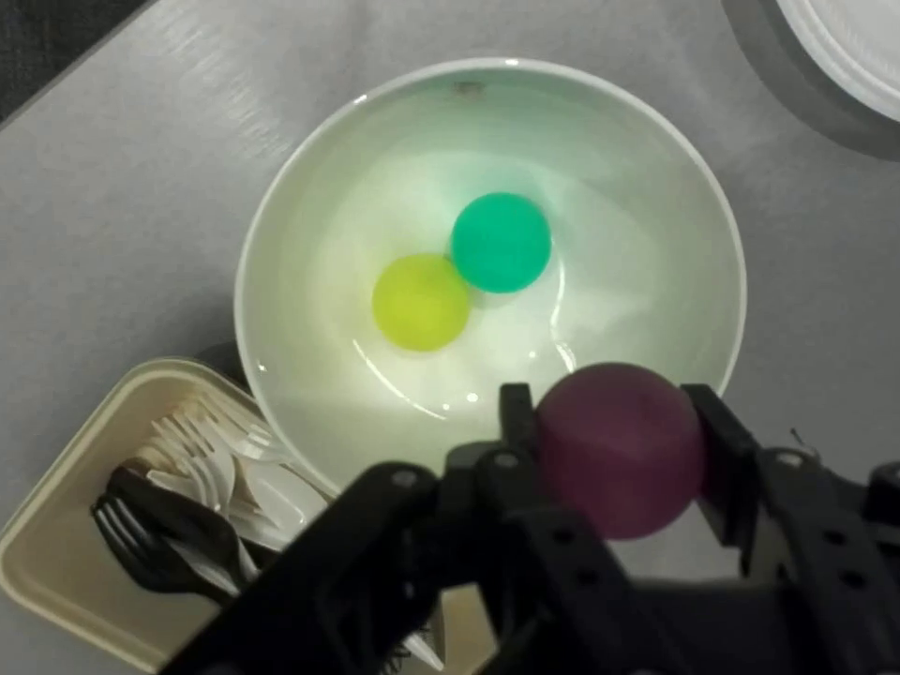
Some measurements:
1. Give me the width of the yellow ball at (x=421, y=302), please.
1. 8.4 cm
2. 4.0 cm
2. 4.0 cm
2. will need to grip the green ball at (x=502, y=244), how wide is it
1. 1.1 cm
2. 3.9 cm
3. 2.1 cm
2. 3.9 cm
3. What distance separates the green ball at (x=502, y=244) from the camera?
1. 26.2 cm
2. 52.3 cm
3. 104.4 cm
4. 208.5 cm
1. 26.2 cm
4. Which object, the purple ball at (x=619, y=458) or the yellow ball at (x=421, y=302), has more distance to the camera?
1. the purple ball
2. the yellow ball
2. the yellow ball
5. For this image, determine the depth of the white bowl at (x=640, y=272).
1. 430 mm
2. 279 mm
2. 279 mm
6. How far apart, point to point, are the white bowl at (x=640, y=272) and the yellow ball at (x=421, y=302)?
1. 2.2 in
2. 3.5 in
2. 3.5 in
